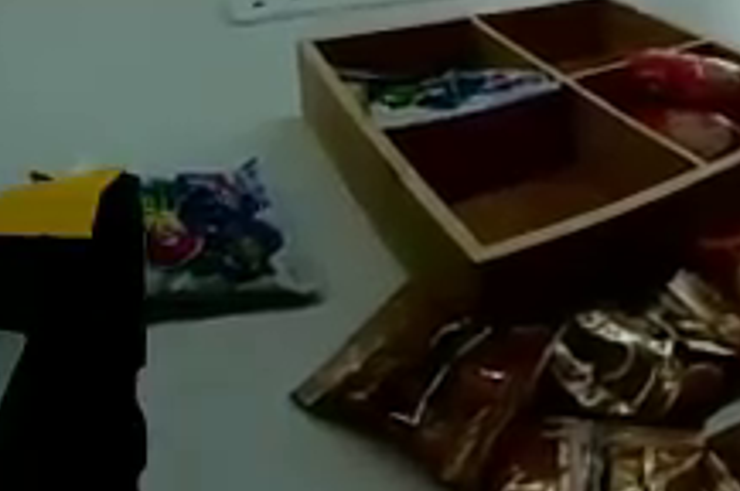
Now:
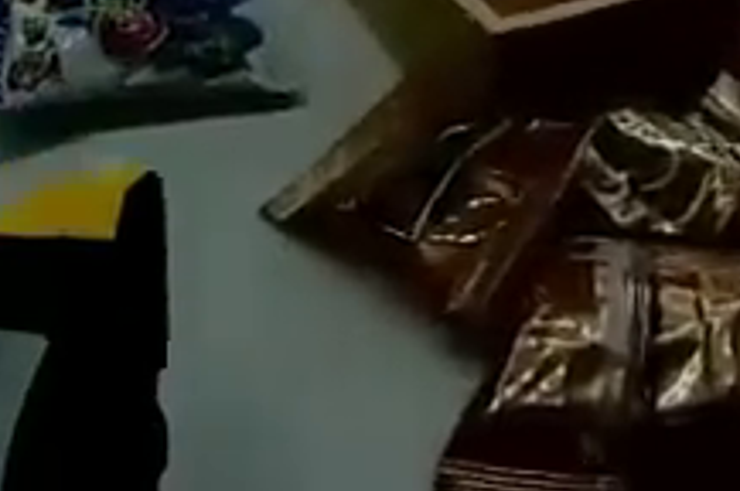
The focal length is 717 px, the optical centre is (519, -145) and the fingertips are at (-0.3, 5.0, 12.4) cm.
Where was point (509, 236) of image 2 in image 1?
[493, 419]
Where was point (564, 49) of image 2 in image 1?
[537, 266]
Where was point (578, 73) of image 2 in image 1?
[550, 284]
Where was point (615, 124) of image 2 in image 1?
[582, 324]
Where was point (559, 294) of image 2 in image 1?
[531, 465]
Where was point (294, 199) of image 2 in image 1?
[318, 387]
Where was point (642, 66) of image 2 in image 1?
[608, 271]
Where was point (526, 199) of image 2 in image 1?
[506, 389]
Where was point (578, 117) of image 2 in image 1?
[549, 321]
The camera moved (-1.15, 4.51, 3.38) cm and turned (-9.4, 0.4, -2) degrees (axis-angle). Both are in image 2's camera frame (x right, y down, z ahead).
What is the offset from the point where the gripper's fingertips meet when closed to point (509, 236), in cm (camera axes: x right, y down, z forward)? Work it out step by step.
In image 1: (493, 419)
Lens distortion: too large to triangulate
Estimated depth ≈ 14.1 cm
Right of the camera ≈ -0.2 cm
Down from the camera ≈ 8.3 cm
From the fingertips = (right, down, depth) - fingertips = (-0.2, 8.3, 14.1) - (-0.3, 5.0, 12.4) = (0.1, 3.3, 1.7) cm
Between the fingers? no
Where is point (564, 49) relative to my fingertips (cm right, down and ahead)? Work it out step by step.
In image 1: (537, 266)
Lens distortion: too large to triangulate
Estimated depth ≈ 18.7 cm
Right of the camera = (x - centre x) × depth / focal length = (564 - 519) × 18.7 / 717 = 1.2 cm
Down from the camera = (y - centre y) × depth / focal length = (49 - (-145)) × 18.7 / 717 = 5.1 cm
From the fingertips = (right, down, depth) - fingertips = (1.2, 5.1, 18.7) - (-0.3, 5.0, 12.4) = (1.5, 0.1, 6.3) cm
Between the fingers? no
